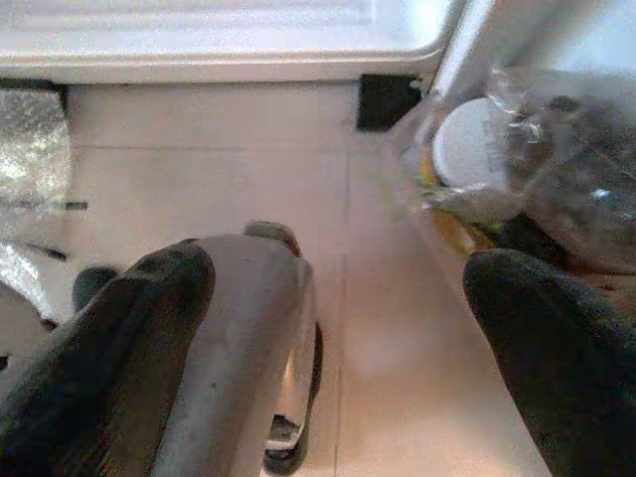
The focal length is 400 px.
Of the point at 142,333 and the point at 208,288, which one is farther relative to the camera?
the point at 208,288

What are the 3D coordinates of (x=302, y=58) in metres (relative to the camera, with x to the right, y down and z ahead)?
(-0.023, -0.237, 0.540)

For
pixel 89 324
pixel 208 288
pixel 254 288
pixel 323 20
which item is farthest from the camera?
pixel 323 20

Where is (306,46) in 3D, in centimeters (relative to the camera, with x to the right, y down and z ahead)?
(-1.7, -23.9, 50.9)

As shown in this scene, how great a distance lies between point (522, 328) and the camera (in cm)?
8.0

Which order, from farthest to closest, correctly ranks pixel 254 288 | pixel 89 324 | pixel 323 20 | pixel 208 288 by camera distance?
pixel 323 20, pixel 254 288, pixel 208 288, pixel 89 324

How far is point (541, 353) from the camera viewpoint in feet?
0.25

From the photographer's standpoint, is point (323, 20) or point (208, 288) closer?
point (208, 288)

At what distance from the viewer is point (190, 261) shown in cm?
8.8

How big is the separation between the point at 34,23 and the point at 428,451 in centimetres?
74.5

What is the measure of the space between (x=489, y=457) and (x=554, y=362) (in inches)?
21.92

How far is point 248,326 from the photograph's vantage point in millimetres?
131

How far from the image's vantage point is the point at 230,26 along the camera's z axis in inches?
18.78

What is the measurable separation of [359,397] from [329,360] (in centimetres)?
6.4

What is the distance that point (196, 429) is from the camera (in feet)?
0.30

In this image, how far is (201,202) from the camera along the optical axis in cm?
56.8

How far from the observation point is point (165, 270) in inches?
3.11

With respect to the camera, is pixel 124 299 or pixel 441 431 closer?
pixel 124 299

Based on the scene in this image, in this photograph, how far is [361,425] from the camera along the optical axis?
0.54 m

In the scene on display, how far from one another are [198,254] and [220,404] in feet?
0.13

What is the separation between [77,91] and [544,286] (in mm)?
669

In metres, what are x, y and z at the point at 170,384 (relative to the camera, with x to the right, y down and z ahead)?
(-0.029, 0.029, 0.078)

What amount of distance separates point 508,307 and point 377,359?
1.591 feet
